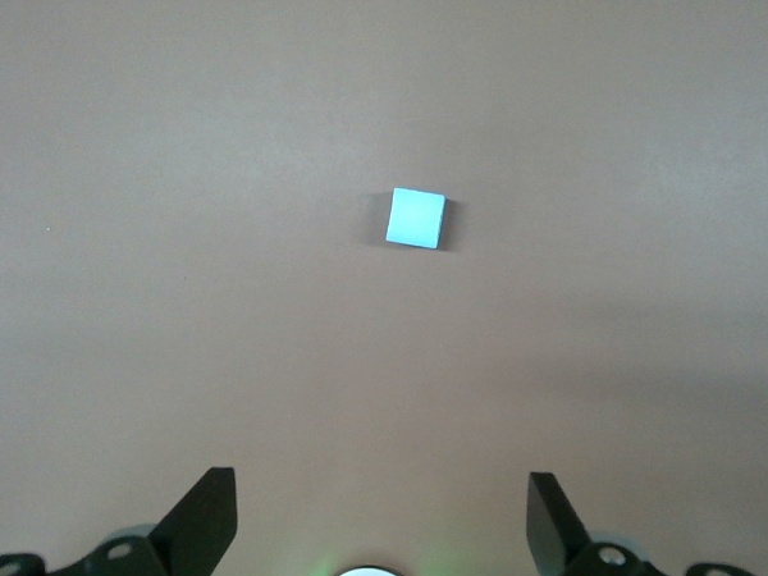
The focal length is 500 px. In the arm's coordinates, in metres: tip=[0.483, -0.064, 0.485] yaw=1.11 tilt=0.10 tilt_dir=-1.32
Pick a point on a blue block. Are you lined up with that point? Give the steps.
Blue block: pixel (416, 216)
Going straight down, the gripper lands at: (433, 304)
Error right in the image ~ -0.015 m
Error up in the image ~ 0.109 m
Image right, in the arm's axes = (cos(yaw), sin(yaw)) = (cos(1.11), sin(1.11)) = (0.445, 0.896)
Image up, in the arm's axes = (-sin(yaw), cos(yaw)) = (-0.896, 0.445)
Move = error right * image right + error up * image up = -0.015 * (0.445, 0.896) + 0.109 * (-0.896, 0.445) = (-0.104, 0.035) m
Target = tip + move = (0.483, -0.064) + (-0.104, 0.035) = (0.379, -0.029) m
Length of the move = sqrt((-0.104)**2 + 0.035**2) = 0.110 m
Lined up (within 0.02 m)? 0.110 >= 0.02, so no
